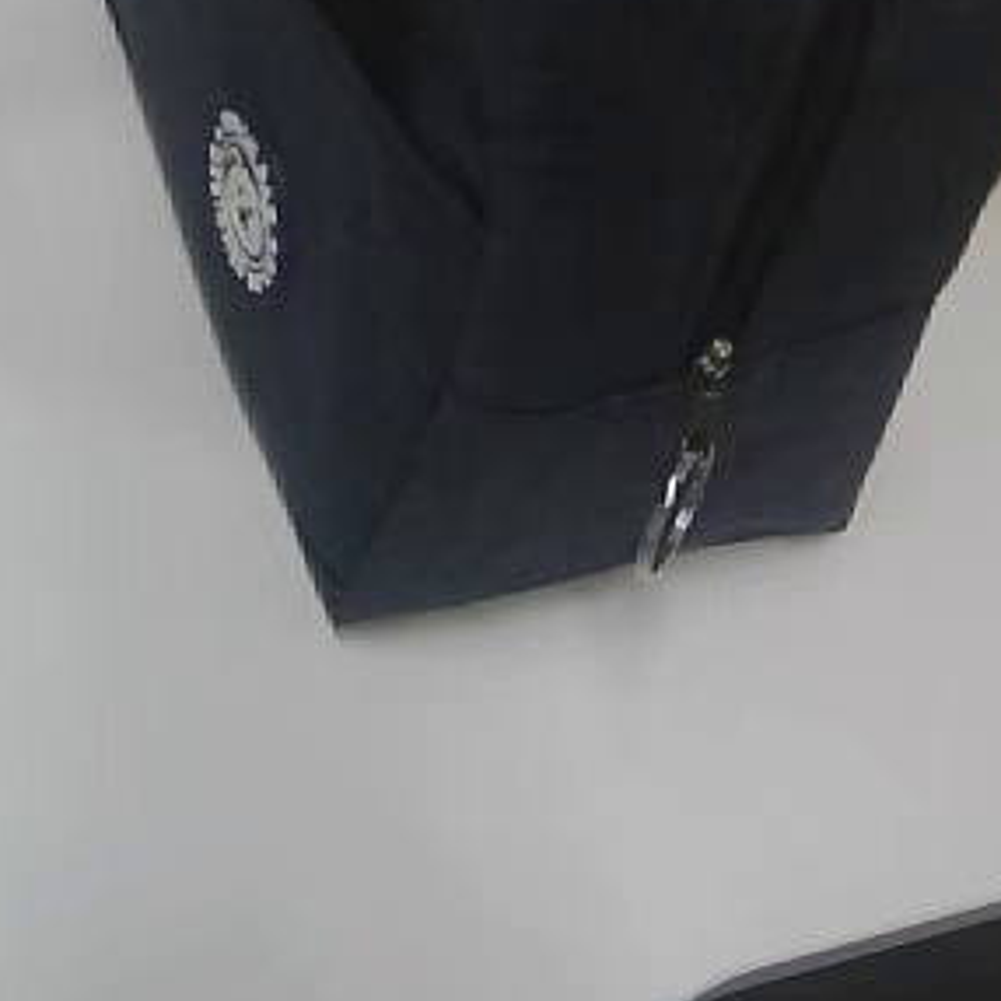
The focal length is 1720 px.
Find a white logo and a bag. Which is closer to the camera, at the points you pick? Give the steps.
White logo: pixel (246, 215), depth ≈ 33.3 cm
Bag: pixel (582, 215), depth ≈ 25.0 cm
Depths: 25.0 < 33.3
Answer: bag
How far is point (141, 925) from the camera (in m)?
0.34
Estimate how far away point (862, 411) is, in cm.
32.8
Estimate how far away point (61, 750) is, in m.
0.35
